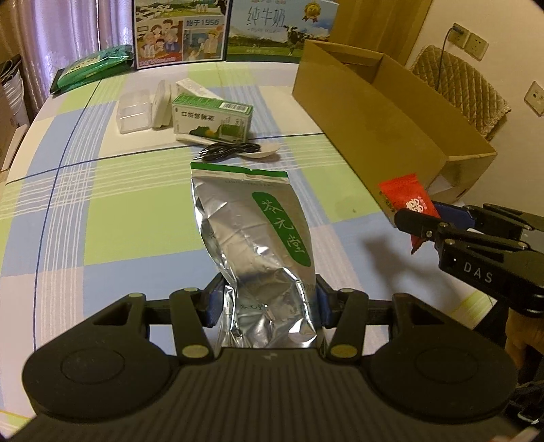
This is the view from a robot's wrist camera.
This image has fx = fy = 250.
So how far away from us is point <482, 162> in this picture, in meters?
approximately 0.277 m
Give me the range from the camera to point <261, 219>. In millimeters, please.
approximately 143 mm
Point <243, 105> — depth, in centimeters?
approximately 33.1 cm
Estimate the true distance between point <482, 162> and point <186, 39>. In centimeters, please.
approximately 63.7 cm
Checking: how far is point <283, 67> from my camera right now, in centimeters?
approximately 56.6 cm
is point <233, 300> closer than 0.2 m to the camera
yes
